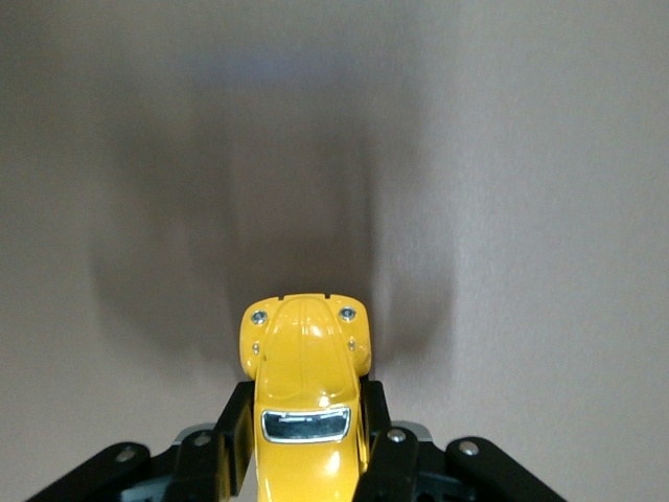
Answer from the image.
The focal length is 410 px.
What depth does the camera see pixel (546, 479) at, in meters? around 0.164 m
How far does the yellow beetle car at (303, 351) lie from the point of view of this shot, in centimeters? around 12.7 cm
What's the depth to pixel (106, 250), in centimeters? around 15.3 cm
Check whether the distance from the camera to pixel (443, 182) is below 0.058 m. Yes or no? no
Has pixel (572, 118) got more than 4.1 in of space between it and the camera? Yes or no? yes
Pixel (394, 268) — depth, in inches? around 5.9 in
